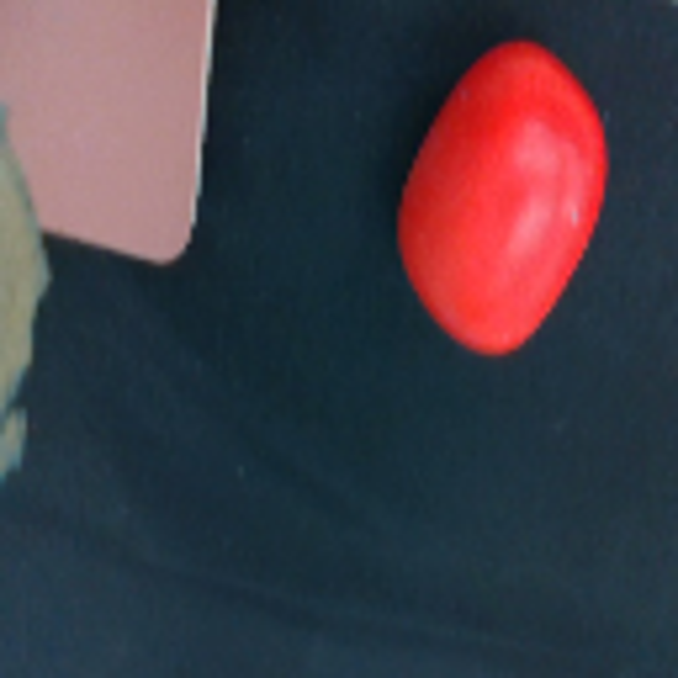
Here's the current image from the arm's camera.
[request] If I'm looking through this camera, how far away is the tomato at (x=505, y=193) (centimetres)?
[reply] 15.6 cm
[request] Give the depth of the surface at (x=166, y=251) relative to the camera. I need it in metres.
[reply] 0.171 m
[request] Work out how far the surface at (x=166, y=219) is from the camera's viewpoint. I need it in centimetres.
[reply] 16.6 cm
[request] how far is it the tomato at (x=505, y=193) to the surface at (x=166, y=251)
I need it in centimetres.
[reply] 8.7 cm
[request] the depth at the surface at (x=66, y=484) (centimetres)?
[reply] 24.6 cm
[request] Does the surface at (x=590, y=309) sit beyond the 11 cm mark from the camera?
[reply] yes
